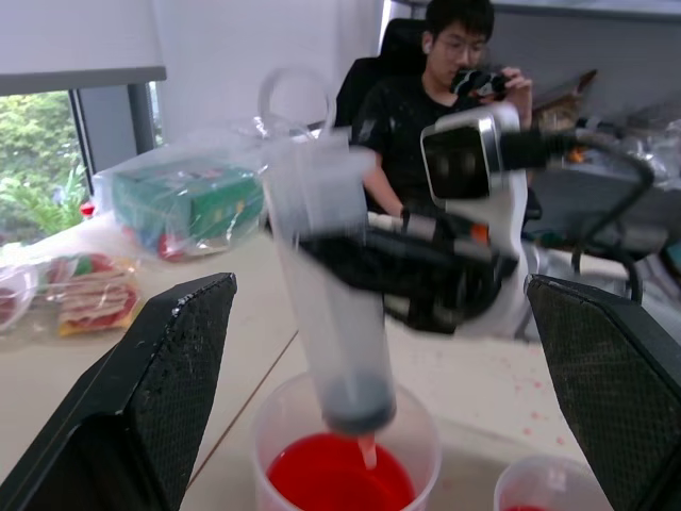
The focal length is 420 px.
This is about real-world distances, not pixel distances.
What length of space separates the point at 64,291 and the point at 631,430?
1.527 ft

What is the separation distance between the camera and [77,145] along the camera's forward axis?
974 millimetres

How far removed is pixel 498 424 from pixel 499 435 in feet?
0.038

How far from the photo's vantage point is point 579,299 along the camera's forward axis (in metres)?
0.080

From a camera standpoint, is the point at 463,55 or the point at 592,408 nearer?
the point at 592,408

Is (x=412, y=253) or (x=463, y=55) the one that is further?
(x=463, y=55)

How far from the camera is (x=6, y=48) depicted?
25.22 inches

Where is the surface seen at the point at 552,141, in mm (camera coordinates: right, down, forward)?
(94, -52, 184)

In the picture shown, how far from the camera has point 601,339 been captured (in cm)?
7.2

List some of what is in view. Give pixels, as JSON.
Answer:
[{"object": "seated person", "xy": [447, 96]}, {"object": "red liquid", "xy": [341, 475]}]

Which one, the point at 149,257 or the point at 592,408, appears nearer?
the point at 592,408

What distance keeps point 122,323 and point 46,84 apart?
21.70 inches

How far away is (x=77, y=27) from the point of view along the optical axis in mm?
723

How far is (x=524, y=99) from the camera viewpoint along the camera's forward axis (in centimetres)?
107.2

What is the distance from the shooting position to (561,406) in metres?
0.087

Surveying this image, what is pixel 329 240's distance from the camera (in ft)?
0.519

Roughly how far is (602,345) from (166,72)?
103.4 centimetres

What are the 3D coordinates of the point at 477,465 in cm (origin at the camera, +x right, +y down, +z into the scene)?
(10.3, 15.6, 31.5)
